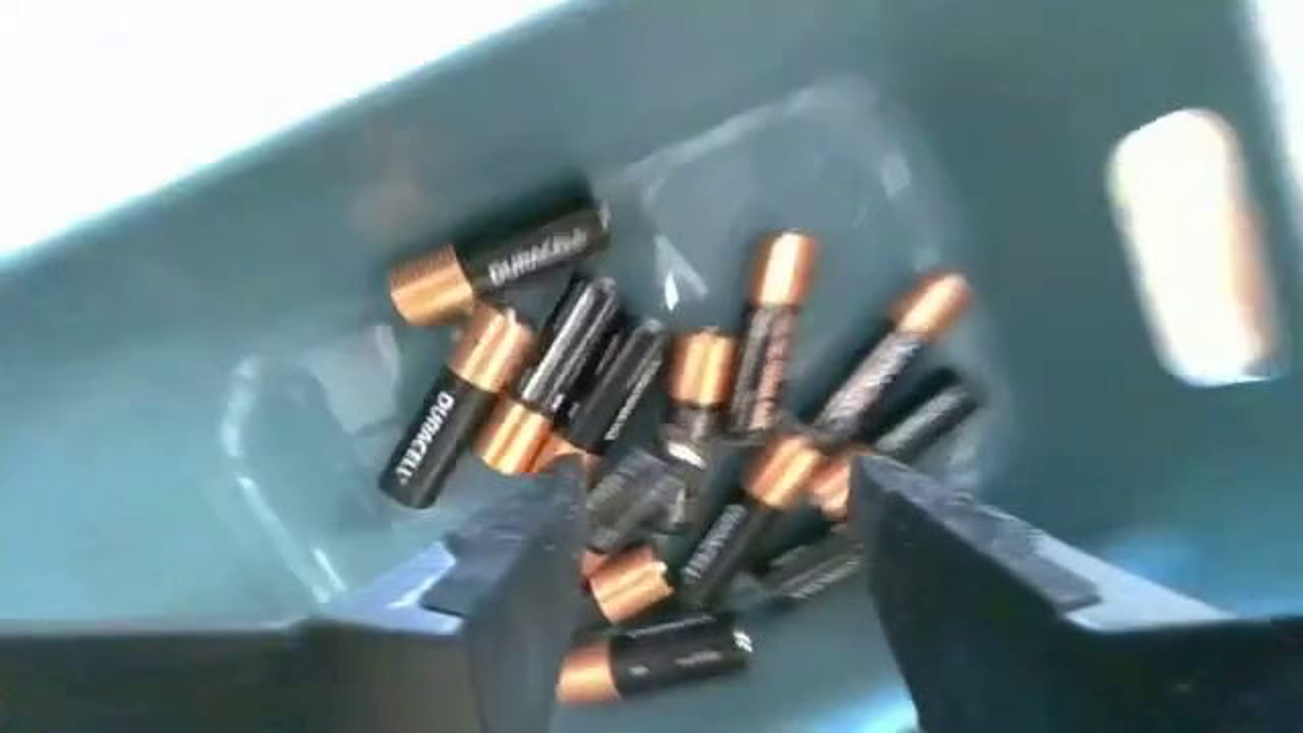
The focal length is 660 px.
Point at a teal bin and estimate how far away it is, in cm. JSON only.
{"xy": [907, 129], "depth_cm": 15.9}
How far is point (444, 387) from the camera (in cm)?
15.4
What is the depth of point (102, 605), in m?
0.16
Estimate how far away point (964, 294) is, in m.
0.17
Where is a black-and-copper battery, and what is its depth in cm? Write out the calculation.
Location: (495, 343)
Endpoints: (403, 504), (512, 313)
Span in pixels = √((512 − 403)² + (504 − 313)²) = 220 px
True span ≈ 5.3 cm
Distance from the camera = focal length × true span / span in pixels = 660 × 5.3 / 220 = 15.9 cm
